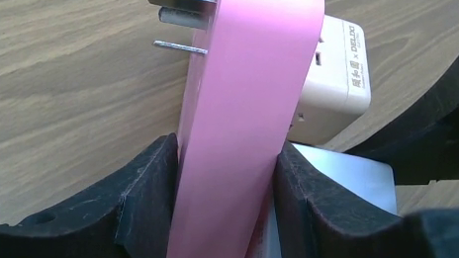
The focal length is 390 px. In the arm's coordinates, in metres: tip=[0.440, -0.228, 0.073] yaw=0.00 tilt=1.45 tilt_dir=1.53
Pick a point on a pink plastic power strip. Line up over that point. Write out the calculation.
Pink plastic power strip: pixel (259, 39)
Spot straight below the gripper: (225, 145)
Offset right in the picture ≈ -0.005 m, after correcting for the viewing angle (in raw pixels, the point is right of the landing spot)
Offset up in the picture ≈ 0.012 m
Picture right, in the arm's axes = (cos(yaw), sin(yaw)) = (cos(0.00), sin(0.00)) = (1.000, 0.000)
Picture up, in the arm's axes = (-sin(yaw), cos(yaw)) = (0.000, 1.000)
Move = offset right × picture right + offset up × picture up = -0.005 × (1.000, 0.000) + 0.012 × (0.000, 1.000) = (-0.005, 0.012) m
Target = tip + move = (0.440, -0.228) + (-0.005, 0.012) = (0.435, -0.216) m
Distance to move = √((-0.005)² + 0.012²) = 0.013 m
Lined up before moving (within 0.02 m)? 0.013 < 0.02, so yes
